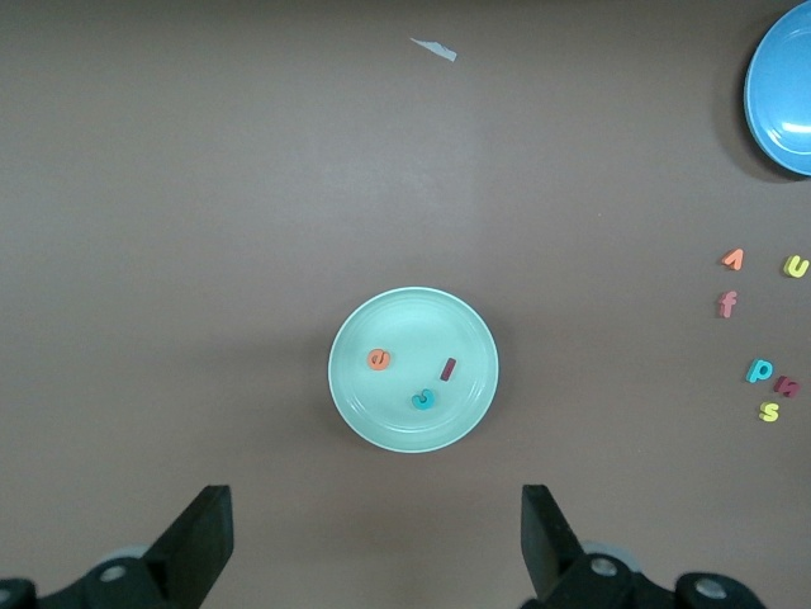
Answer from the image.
What's the distance between the gripper's fingertips and the green plate at column 406, row 319? A rough figure will do. -> Around 42 centimetres, I'd say.
